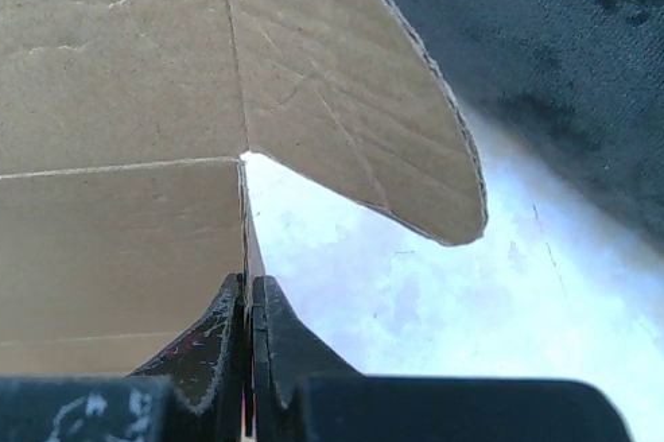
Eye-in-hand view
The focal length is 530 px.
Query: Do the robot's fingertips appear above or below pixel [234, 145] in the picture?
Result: below
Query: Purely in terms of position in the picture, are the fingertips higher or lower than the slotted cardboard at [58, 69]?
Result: lower
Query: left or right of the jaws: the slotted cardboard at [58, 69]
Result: left
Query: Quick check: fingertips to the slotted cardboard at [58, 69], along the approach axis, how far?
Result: 1.9 centimetres
